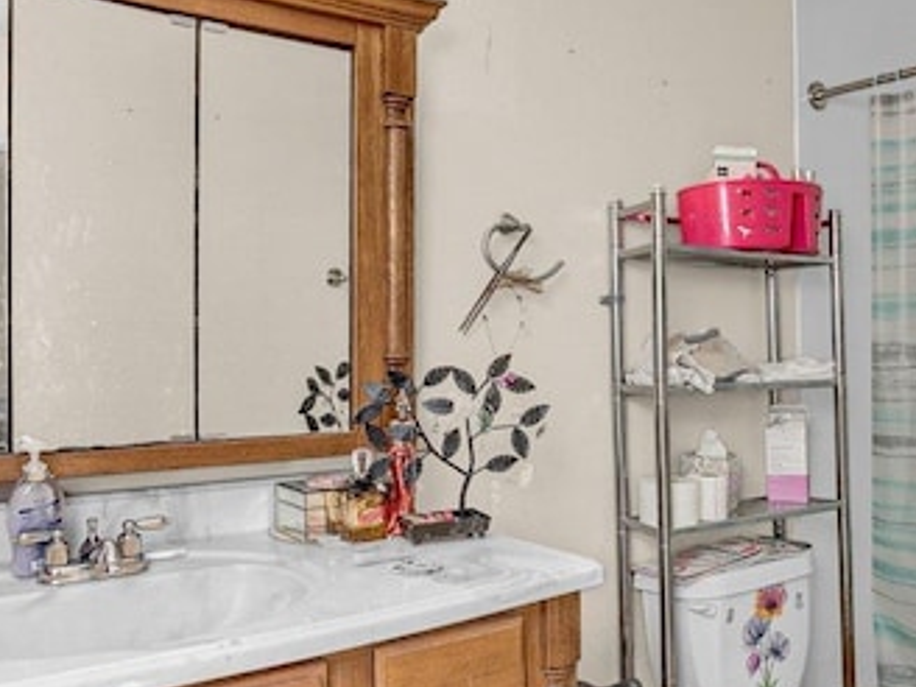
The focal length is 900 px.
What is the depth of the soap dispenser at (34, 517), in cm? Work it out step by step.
Endpoints: (35, 440), (34, 578)
Actual span ≈ 20.6 cm
Apparent span = √((35 - 34)² + (578 - 440)²) = 138 px
Depth = focal length · actual span / apparent span = 900 · 20.6 / 138 = 134.3 cm
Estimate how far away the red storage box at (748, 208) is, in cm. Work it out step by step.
Endpoints: (675, 200), (822, 209)
Actual span ≈ 33.4 cm
Apparent span = √((822 - 675)² + (209 - 200)²) = 147 px
Depth = focal length · actual span / apparent span = 900 · 33.4 / 147 = 204.5 cm
